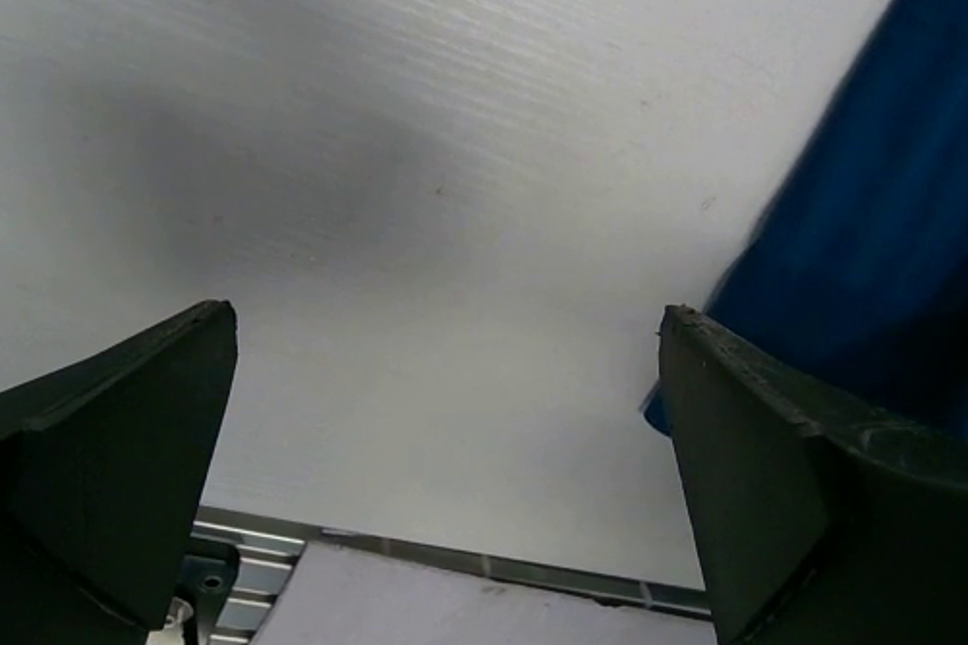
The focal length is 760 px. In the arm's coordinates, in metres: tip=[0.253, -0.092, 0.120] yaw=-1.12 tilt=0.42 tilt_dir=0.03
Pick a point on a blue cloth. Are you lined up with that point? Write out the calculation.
Blue cloth: pixel (920, 271)
Going straight down, the gripper lands at: (396, 123)
Offset right in the image ≈ 0.204 m
Offset up in the image ≈ -0.072 m
Image right, in the arm's axes = (cos(yaw), sin(yaw)) = (cos(-1.12), sin(-1.12)) = (0.436, -0.900)
Image up, in the arm's axes = (-sin(yaw), cos(yaw)) = (0.900, 0.436)
Move = offset right * image right + offset up * image up = 0.204 * (0.436, -0.900) + (-0.072) * (0.900, 0.436) = (0.024, -0.215) m
Goal = tip + move = (0.253, -0.092) + (0.024, -0.215) = (0.277, -0.307) m
Length of the move = sqrt(0.024^2 + (-0.215)^2) = 0.216 m
Lined up (within 0.02 m)? 0.216 >= 0.02, so no
